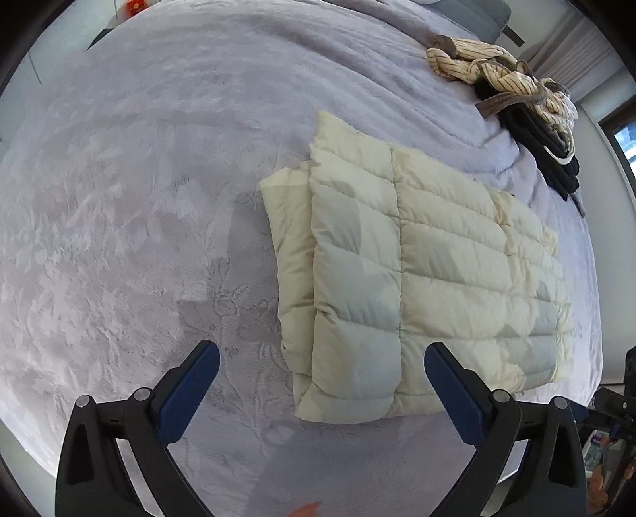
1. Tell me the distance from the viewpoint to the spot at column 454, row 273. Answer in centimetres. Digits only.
18.2
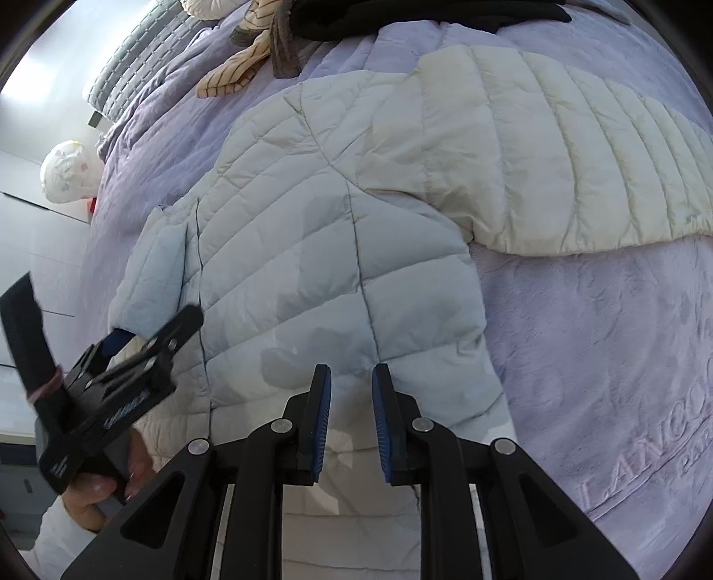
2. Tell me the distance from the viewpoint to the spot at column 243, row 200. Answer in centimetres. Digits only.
20.4
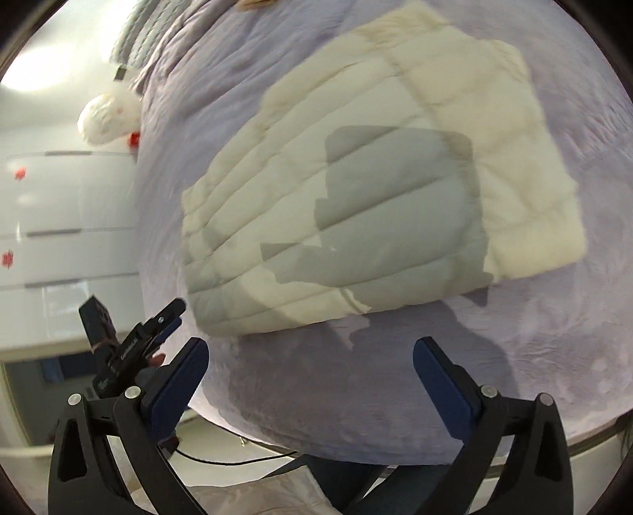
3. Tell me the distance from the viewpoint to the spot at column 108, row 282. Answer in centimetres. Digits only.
128.0
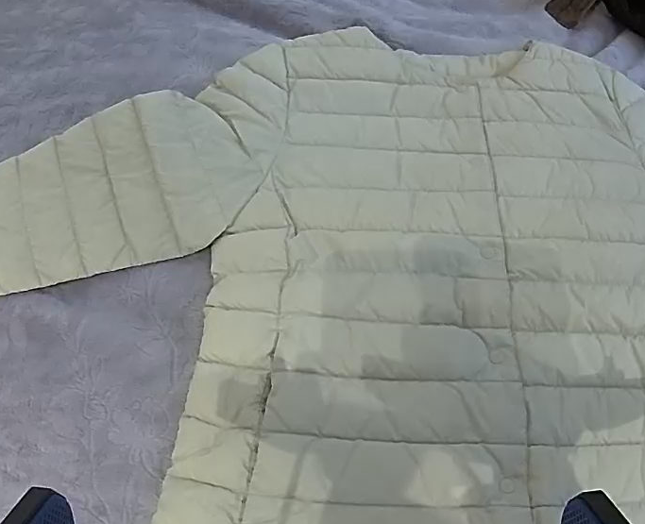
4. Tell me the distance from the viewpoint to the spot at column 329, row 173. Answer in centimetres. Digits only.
47.2
